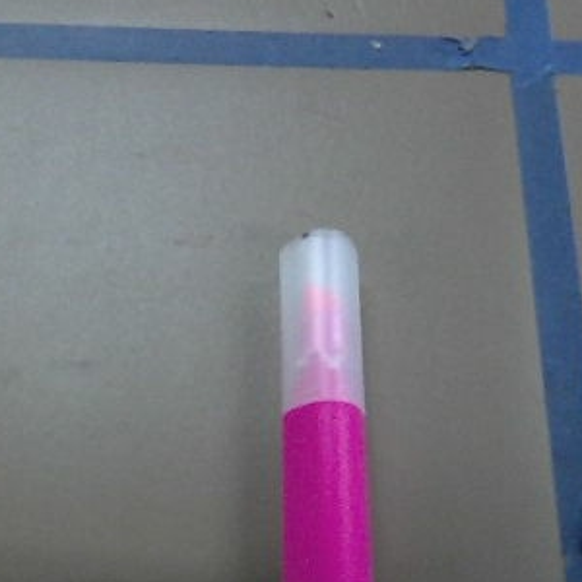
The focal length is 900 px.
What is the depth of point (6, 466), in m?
0.168
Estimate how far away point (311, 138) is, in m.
0.197
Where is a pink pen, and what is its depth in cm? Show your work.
Location: (326, 549)
Edges: (283, 559), (368, 556)
Size in pixels = √((368 − 283)² + (559 − 556)²) = 85 px
True size ≈ 1.4 cm
Depth = focal length × true size / size in pixels = 900 × 1.4 / 85 = 14.8 cm
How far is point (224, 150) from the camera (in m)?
0.195
